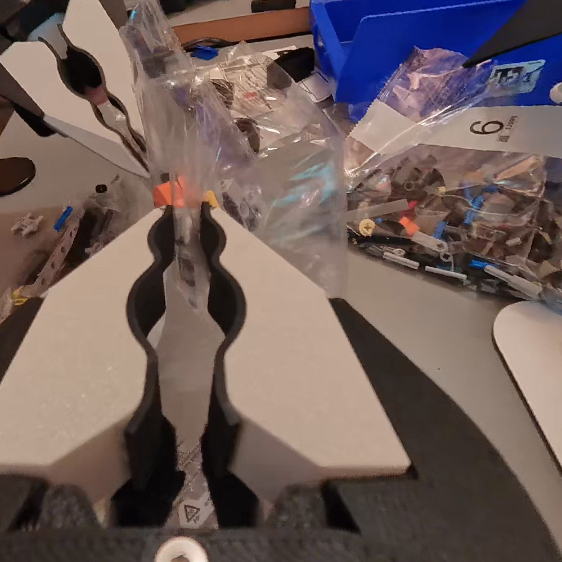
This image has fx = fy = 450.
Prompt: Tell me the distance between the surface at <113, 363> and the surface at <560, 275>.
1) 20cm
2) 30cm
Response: 2) 30cm

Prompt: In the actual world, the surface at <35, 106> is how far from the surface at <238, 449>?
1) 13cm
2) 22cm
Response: 2) 22cm

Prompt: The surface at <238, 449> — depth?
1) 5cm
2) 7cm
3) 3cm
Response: 2) 7cm

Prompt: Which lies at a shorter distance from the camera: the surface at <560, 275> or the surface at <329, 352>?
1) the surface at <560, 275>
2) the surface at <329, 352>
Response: 2) the surface at <329, 352>

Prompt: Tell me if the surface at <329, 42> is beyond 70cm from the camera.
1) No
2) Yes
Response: 1) No

